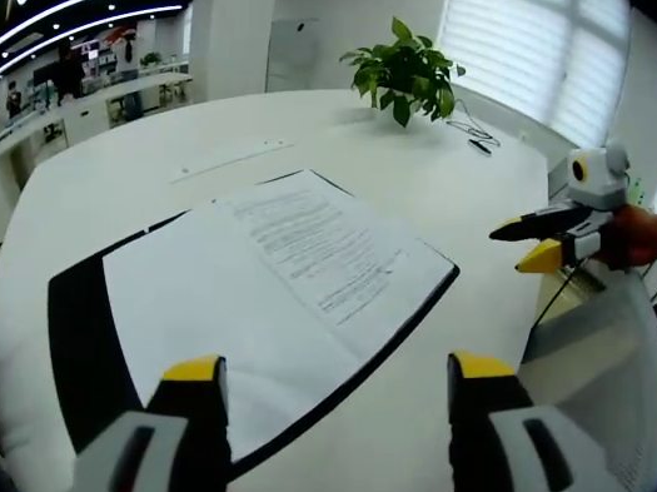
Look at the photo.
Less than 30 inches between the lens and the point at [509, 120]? No.
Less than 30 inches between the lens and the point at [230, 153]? Yes.
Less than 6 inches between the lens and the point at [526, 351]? No.
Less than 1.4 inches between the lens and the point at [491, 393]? No.
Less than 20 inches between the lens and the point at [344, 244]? Yes.
